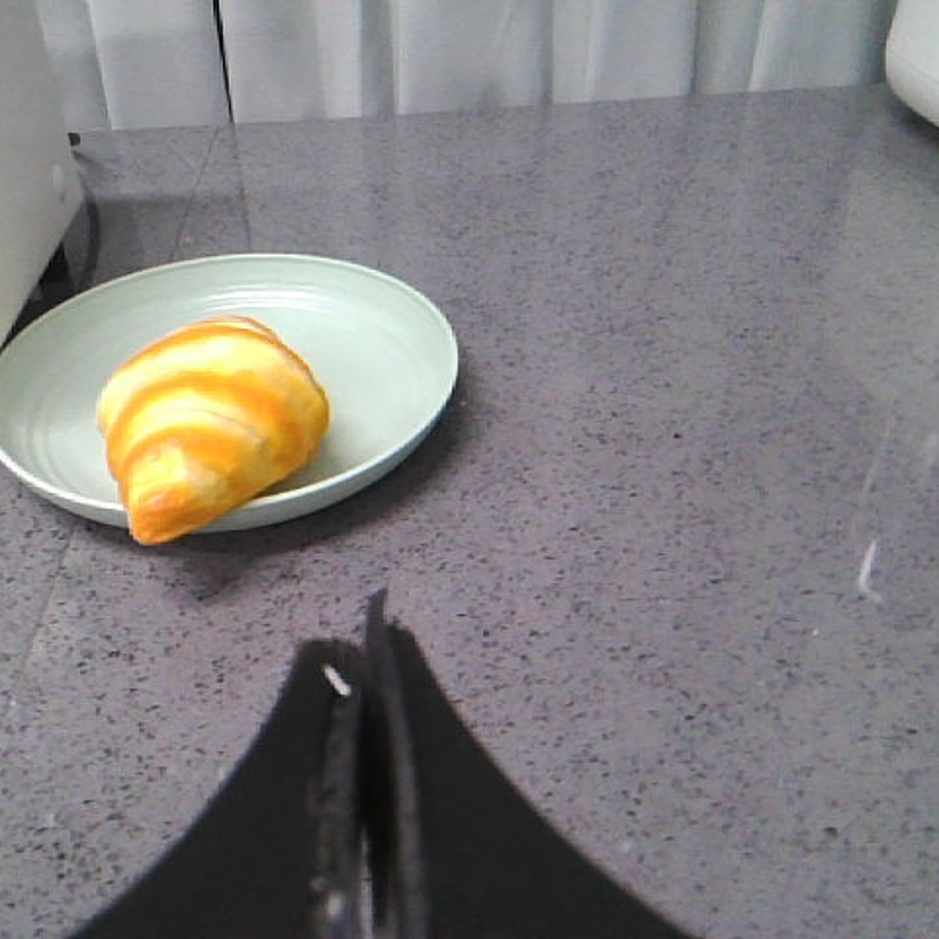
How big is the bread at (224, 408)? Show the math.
Actual span ≈ 7.7 cm
Endpoints: (111, 471), (304, 364)
Apparent span = √((304 - 111)² + (471 - 364)²) = 221 px
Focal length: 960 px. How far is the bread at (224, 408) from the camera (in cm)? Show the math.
Distance from the camera = focal length × actual span / apparent span = 960 × 7.7 / 221 = 33.4 cm
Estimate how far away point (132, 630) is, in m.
0.321
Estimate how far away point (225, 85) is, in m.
0.711
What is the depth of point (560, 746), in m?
0.274
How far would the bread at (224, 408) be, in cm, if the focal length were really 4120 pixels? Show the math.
Distance from the camera = focal length × actual span / apparent span = 4120 × 7.7 / 221 = 143.5 cm
